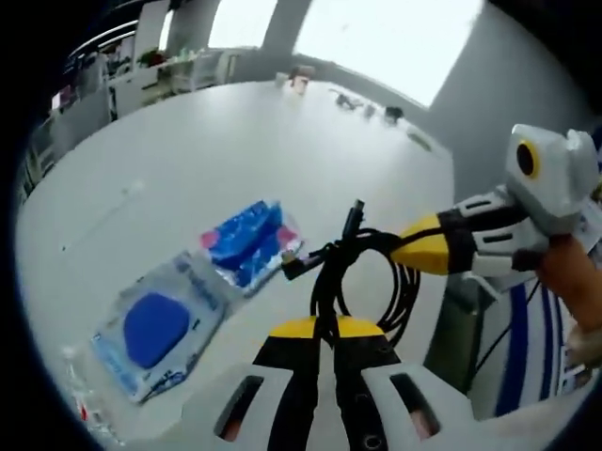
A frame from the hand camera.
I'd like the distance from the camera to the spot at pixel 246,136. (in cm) About 45.4 cm.
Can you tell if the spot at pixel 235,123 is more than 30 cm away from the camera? Yep.
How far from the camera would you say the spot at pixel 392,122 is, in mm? About 1011 mm.
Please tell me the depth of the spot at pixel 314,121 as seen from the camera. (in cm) About 63.4 cm.
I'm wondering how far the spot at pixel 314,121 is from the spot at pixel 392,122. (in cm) About 64.6 cm.
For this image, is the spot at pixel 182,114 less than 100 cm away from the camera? Yep.
